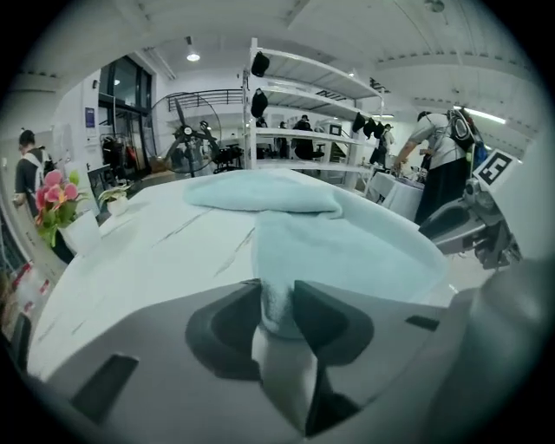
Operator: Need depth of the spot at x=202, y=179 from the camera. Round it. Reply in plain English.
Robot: Roughly 0.5 metres from the viewpoint.
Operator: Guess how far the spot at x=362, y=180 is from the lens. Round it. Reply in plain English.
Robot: Somewhere near 2.1 metres.
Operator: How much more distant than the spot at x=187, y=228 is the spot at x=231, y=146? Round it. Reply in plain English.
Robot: Roughly 2.0 metres.
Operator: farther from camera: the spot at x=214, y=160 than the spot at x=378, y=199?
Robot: yes
